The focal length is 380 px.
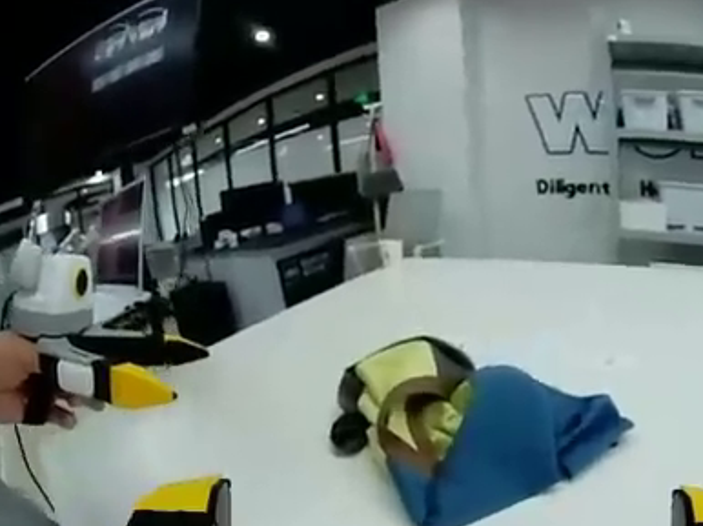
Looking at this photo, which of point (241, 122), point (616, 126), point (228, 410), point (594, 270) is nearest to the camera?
point (228, 410)

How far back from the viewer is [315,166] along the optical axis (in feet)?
14.194

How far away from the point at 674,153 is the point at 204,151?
234.31 inches

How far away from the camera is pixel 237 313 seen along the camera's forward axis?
105.61 inches

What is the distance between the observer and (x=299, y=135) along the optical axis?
440.3 cm

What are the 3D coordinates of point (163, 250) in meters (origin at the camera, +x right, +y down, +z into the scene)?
(-2.817, -0.266, 5.249)

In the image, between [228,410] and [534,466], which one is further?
[228,410]

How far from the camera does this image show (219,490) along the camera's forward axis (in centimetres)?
9.6

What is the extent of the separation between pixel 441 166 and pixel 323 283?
1151 mm

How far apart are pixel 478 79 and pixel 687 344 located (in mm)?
2580

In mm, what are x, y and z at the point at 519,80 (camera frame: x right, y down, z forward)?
(1110, -1353, 2366)

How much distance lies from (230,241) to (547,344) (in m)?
2.581

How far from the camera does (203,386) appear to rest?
579 mm

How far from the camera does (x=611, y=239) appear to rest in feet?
7.189

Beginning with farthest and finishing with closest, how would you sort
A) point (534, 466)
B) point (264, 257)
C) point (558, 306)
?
point (264, 257) > point (558, 306) > point (534, 466)

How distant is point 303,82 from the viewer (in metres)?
4.203

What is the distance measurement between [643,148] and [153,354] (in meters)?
2.738

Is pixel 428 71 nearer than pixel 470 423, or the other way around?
pixel 470 423

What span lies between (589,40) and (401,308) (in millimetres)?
2516

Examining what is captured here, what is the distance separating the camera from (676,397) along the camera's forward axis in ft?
1.003

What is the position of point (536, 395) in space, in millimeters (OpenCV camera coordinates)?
(162, 118, 301)

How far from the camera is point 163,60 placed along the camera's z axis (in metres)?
0.635

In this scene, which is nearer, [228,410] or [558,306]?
[228,410]
